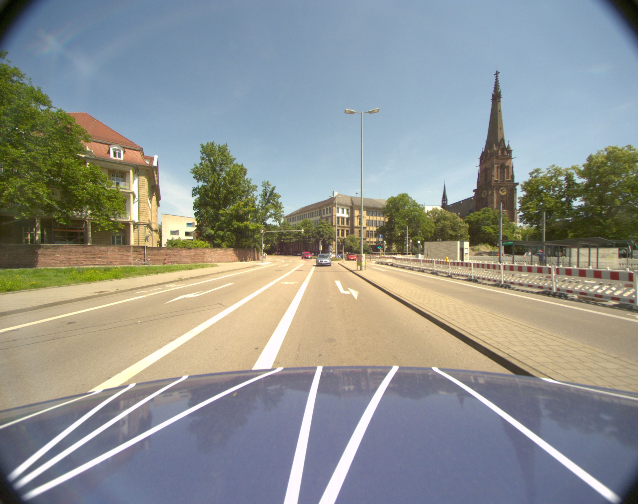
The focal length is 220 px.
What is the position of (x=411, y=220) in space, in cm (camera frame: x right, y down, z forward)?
(2771, -1041, 6833)

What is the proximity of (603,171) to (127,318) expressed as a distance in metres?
64.0

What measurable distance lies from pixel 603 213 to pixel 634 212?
12.5 ft

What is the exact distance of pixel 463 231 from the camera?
68.8 meters

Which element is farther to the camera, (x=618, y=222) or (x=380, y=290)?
(x=618, y=222)

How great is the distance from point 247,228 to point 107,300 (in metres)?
29.7

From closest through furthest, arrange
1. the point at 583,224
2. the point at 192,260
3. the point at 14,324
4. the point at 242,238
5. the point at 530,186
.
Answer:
the point at 14,324
the point at 192,260
the point at 242,238
the point at 583,224
the point at 530,186

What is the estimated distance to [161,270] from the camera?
1865 cm

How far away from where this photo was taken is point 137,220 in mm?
35731

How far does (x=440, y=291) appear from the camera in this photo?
30.0 ft

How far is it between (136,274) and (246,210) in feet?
80.0

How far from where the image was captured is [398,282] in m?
10.9

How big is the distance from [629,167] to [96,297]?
70.1 meters

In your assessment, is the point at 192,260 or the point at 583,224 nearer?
the point at 192,260

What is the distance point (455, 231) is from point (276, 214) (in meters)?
56.5

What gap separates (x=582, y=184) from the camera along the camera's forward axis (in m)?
47.0

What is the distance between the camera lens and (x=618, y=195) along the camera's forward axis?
38.4 meters

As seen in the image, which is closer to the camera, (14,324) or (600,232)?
(14,324)

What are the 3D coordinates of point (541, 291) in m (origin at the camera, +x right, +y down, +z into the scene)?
(8.67, 1.44, 8.77)

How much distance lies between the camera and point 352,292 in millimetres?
9246

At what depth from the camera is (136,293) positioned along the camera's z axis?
404 inches

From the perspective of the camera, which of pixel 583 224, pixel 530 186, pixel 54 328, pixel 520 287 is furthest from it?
pixel 530 186

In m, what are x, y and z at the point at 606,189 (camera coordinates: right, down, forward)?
(50.11, -11.31, 39.18)
